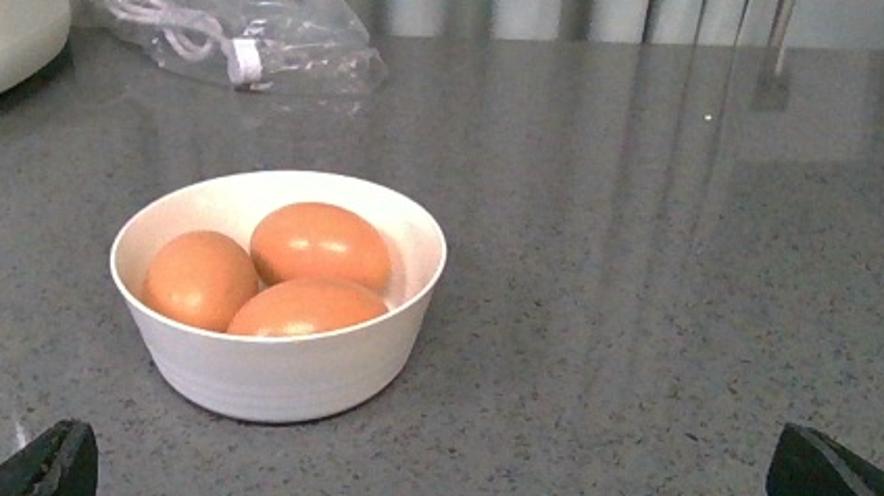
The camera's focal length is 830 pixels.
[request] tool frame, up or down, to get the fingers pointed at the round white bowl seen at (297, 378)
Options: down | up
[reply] down
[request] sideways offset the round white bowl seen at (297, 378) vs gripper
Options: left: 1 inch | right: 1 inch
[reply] left: 1 inch
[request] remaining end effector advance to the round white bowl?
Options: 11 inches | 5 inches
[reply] 5 inches
